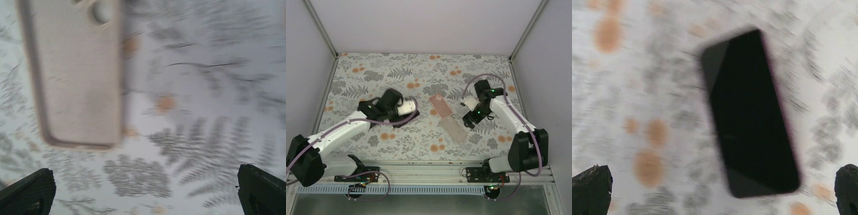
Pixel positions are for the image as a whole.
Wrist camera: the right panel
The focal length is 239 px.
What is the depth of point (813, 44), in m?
0.200
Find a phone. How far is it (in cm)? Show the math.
Pixel: (751, 114)
Edge pixels: (725, 40), (768, 195)
Size in the image = √((768 - 725)² + (195 - 40)²) = 161 px
Actual size ≈ 14.8 cm
Distance from the camera = focal length · actual size / size in the image = 239 · 14.8 / 161 = 22.0 cm
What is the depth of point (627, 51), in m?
0.287
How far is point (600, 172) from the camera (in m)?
0.088
